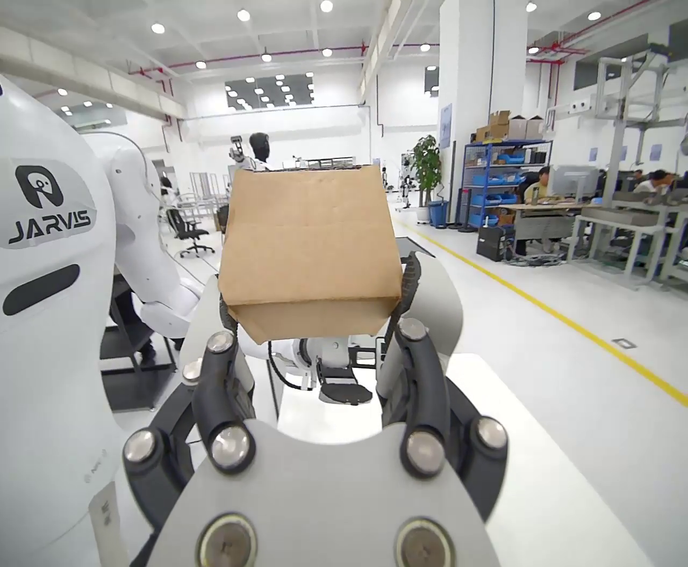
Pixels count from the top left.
From the image, the width of the carton at pixel (308, 241) is estimated at 7.6 centimeters.
The camera is separated from the carton at pixel (308, 241) by 11.4 centimeters.
